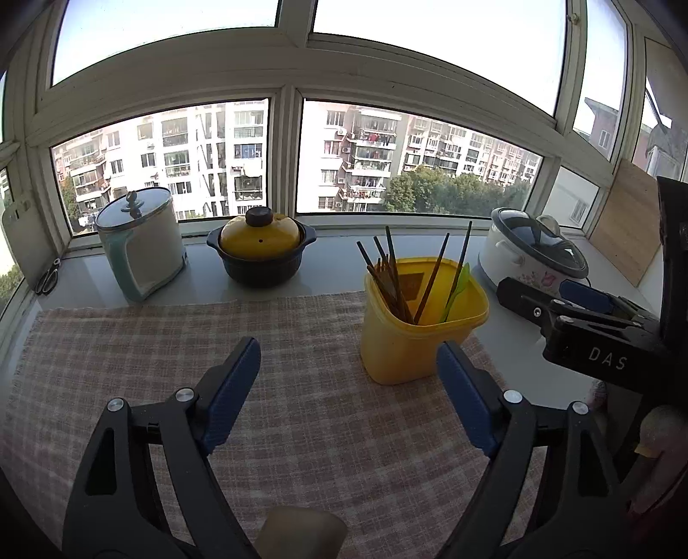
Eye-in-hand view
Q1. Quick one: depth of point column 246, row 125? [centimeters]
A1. 47

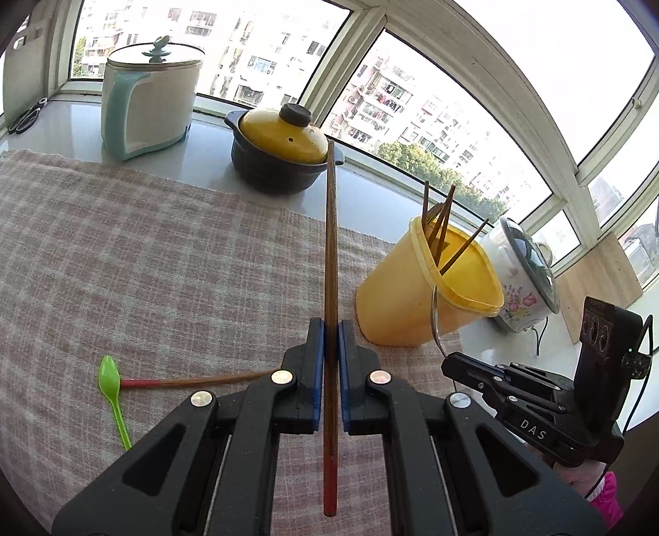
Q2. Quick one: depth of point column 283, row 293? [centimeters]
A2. 30

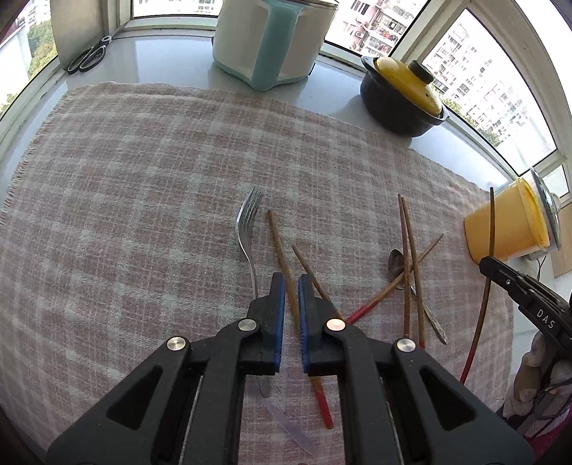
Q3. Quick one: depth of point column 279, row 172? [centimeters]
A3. 23

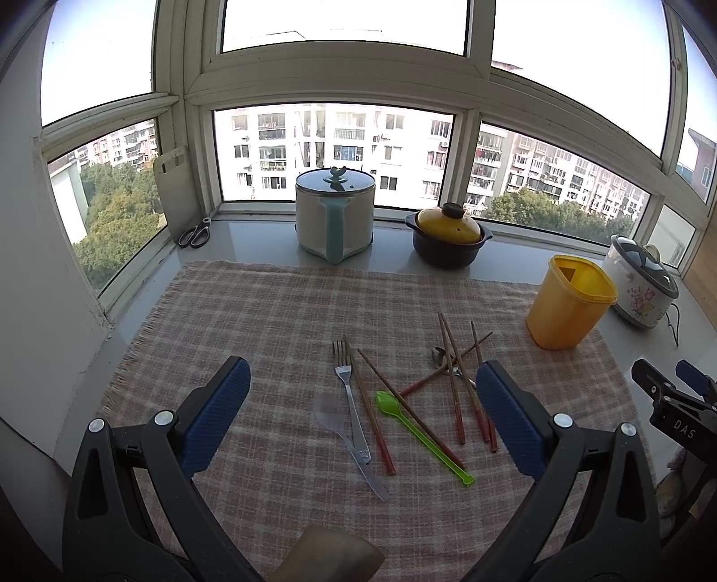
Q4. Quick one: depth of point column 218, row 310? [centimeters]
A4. 44

